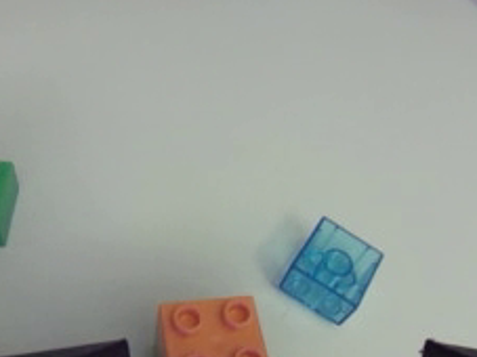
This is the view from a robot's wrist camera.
How wide is the light blue brick @ 330,274, for grasping purposes (meters)? 0.031 meters
What distance separates the light blue brick @ 330,274 from the camera (meters)? 0.193 meters
How far would I have to move to get from the light blue brick @ 330,274 to the orange brick @ 213,351 in a straight line (meters)? 0.069 meters
